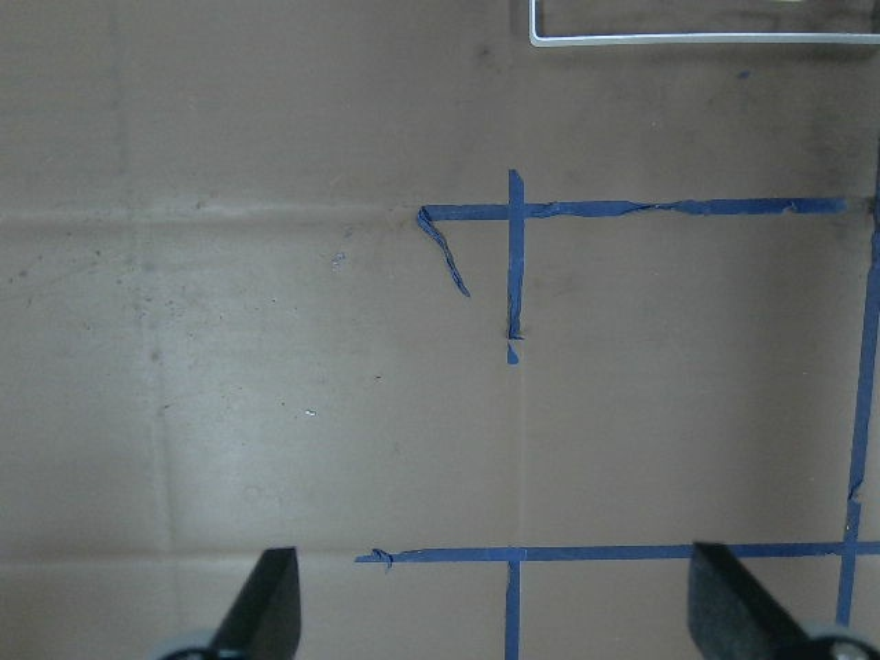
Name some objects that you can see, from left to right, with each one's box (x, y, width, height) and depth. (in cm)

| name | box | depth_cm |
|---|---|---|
| blue tape strip | [355, 542, 525, 23] | 45.6 |
| blue tape strip | [422, 205, 87, 16] | 41.8 |
| blue tape strip | [505, 561, 16, 99] | 46.3 |
| blue tape strip | [507, 169, 18, 171] | 41.5 |
| blue tape strip | [528, 198, 319, 19] | 41.7 |

